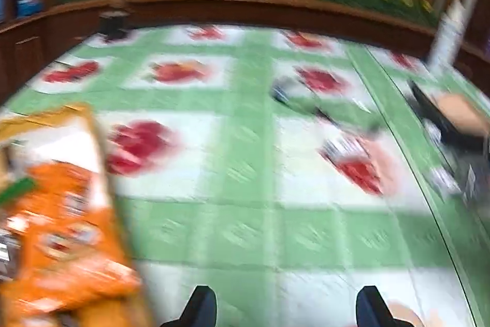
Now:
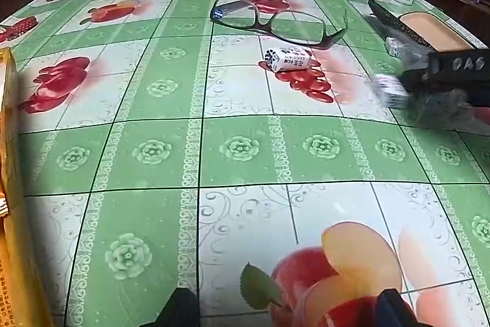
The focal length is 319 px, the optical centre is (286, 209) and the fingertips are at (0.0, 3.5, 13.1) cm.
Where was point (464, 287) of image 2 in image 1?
out of view
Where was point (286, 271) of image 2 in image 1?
out of view
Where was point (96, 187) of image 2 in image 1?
[196, 262]
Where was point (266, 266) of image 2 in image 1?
out of view
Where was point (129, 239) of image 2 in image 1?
[230, 309]
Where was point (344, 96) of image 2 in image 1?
[391, 189]
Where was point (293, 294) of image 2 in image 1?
out of view
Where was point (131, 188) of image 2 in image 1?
[228, 266]
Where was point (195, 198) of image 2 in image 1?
[277, 277]
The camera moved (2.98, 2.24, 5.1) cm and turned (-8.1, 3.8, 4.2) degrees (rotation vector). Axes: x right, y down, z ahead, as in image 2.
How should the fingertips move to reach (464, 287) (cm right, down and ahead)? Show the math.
Same point in image 1: out of view, so can't triangulate
Depth ≈ 14.8 cm
Right of the camera ≈ 9.6 cm
Down from the camera ≈ 4.2 cm
From the fingertips = (right, down, depth) - fingertips = (9.6, 4.2, 14.8) - (0.0, 3.5, 13.1) = (9.6, 0.7, 1.7) cm
Between the fingers? no
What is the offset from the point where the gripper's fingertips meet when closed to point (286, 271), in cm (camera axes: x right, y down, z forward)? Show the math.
Same point in image 1: out of view, so can't triangulate
Depth ≈ 14.1 cm
Right of the camera = (x - centre x) × depth / focal length = (286 - 286) × 14.1 / 319 = 0.0 cm
Down from the camera = (y - centre y) × depth / focal length = (271 - 209) × 14.1 / 319 = 2.7 cm
From the fingertips = (right, down, depth) - fingertips = (0.0, 2.7, 14.1) - (0.0, 3.5, 13.1) = (0.0, -0.8, 1.0) cm
Between the fingers? maybe
